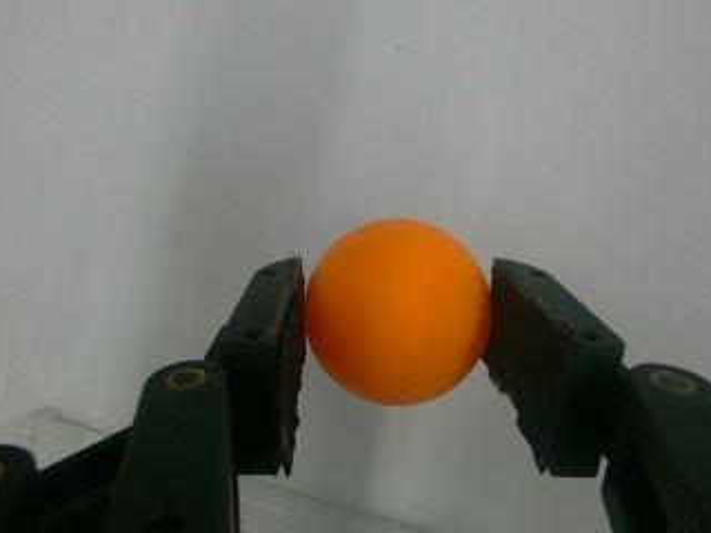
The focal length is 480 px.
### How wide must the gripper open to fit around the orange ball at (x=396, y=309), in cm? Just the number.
3.5

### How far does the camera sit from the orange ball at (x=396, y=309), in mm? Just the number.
83

